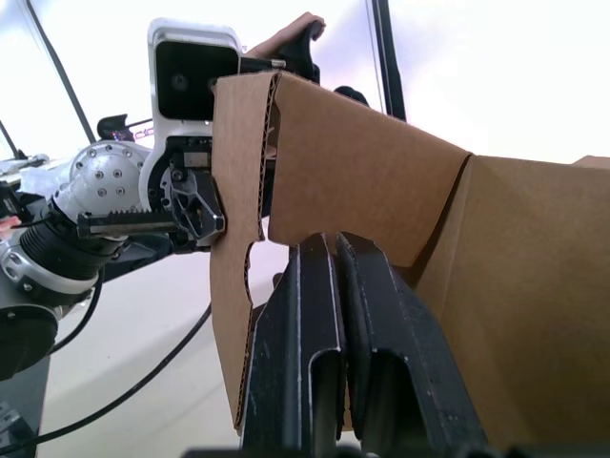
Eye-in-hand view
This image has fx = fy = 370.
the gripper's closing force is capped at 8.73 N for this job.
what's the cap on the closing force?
the closing force is capped at 8.73 N.
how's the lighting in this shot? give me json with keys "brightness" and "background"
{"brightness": "bright", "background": "mostly washed-out white"}
depth check: point 542,201 vs point 82,245, which is farther
Point 82,245.
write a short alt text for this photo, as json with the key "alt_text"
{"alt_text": "a wrist camera view of dark gripper fingers in front of brown cardboard, with a silver and black robot arm at the left"}
Tell me the distance from the viewpoint to the cardboard at 382,180.
4.5in.
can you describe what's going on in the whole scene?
dark gripper fingers point in toward a piece of brown cardboard with folded panels. a silver and black robot arm is on the left with its gripper at the cardboard's edge, and a person's hand shows near the top. the background is mostly bright white, with a black cable running across the lower left.
